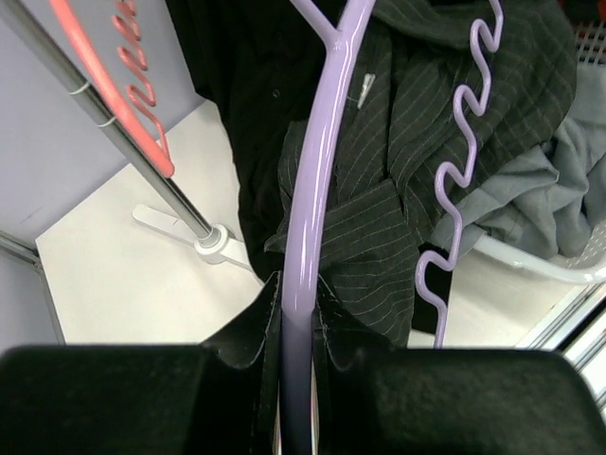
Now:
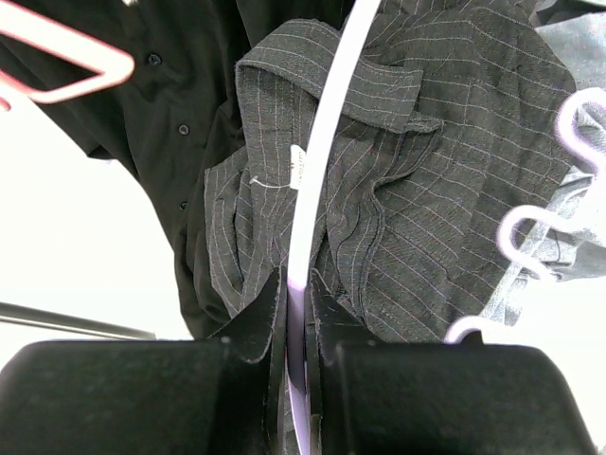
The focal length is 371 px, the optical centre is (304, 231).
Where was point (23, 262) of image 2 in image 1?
[106, 157]
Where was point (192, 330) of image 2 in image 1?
[243, 229]
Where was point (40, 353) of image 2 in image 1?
on the gripper
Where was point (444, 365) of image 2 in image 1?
on the gripper
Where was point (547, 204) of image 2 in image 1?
[516, 179]
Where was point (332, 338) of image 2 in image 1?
on the gripper
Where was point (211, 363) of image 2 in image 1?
on the gripper
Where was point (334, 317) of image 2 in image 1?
on the gripper
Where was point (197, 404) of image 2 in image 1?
on the gripper
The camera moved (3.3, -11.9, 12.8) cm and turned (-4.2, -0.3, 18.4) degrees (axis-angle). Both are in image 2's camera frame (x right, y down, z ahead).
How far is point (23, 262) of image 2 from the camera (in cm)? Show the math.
Same point in image 1: (106, 157)
Lens distortion: small
Corrected for the turn = (106, 157) rotated by (4.2, 0.3, -18.4) degrees = (89, 196)
Parallax in x = 89 - 23 = 66 px
Pixels from centre = 89 - 304 = -215 px
Depth = (focal length * move right - pixels from centre * move ahead) / parallax = (371 * 3.3 - (-215) * 12.8) / 66 = (1224.3 - (-2752)) / 66 = 3976.3 / 66 = 60.2 cm
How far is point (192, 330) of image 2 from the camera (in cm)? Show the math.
Same point in image 1: (243, 229)
Lens distortion: small
Corrected for the turn = (243, 229) rotated by (4.2, 0.3, -18.4) degrees = (243, 221)
Parallax in y = 221 - 330 = -109 px
Pixels from centre = 221 - 231 = -10 px
Depth = (focal length * move down - pixels from centre * move ahead) / parallax = (371 * (-11.9) - (-10) * 12.8) / (-109) = (-4414.9 - (-128)) / (-109) = -4286.9 / (-109) = 39.3 cm
